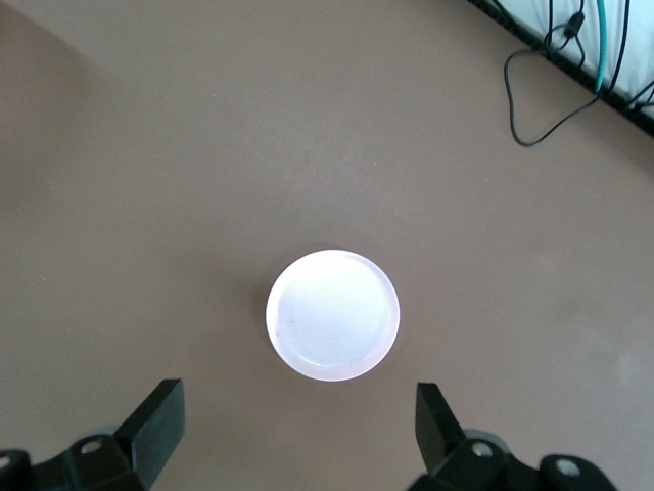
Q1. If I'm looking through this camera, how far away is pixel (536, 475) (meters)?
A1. 0.100m

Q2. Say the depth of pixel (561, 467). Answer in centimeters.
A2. 9.5cm

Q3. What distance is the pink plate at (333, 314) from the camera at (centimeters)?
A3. 56.5cm

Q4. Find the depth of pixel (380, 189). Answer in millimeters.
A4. 566mm

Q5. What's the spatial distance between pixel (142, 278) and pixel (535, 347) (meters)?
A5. 0.587m

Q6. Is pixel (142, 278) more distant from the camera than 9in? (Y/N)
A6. Y

